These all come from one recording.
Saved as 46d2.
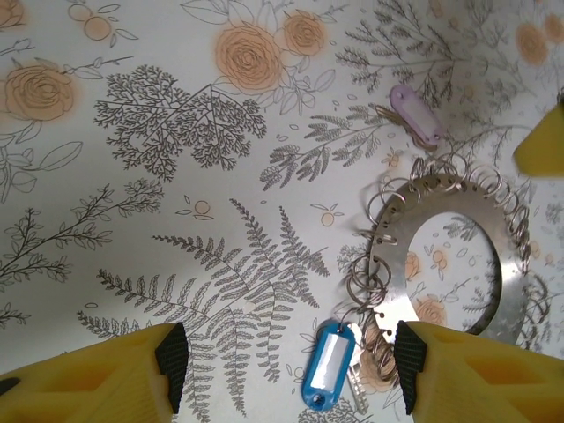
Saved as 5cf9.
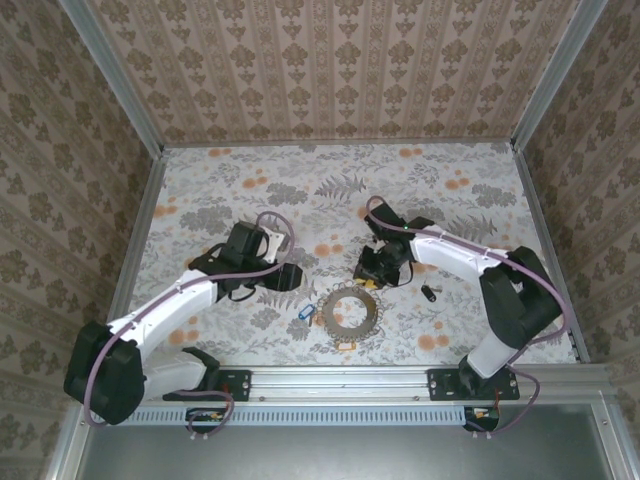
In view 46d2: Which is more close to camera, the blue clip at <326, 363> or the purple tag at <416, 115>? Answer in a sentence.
The blue clip is nearer the lens.

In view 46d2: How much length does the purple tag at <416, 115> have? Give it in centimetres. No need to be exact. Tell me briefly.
About 5 cm.

